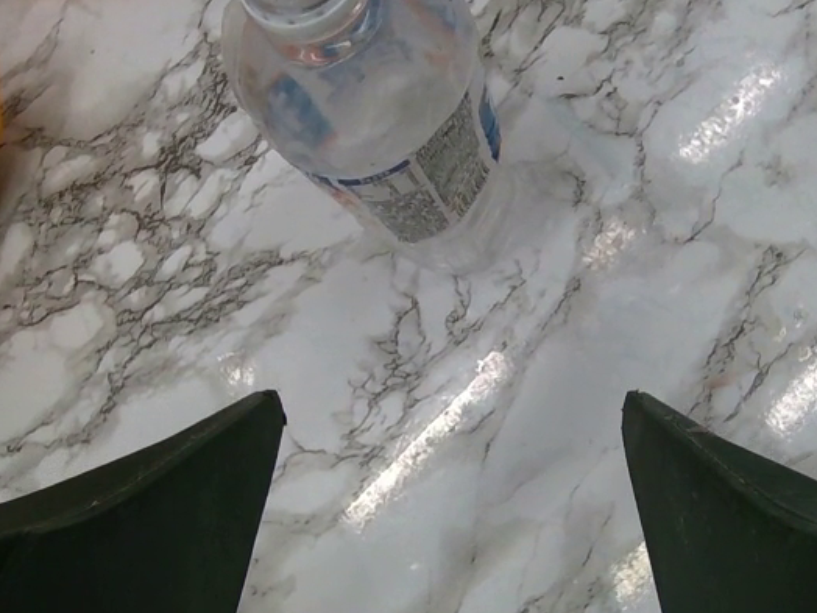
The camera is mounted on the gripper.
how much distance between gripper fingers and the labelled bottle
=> 0.088 metres.
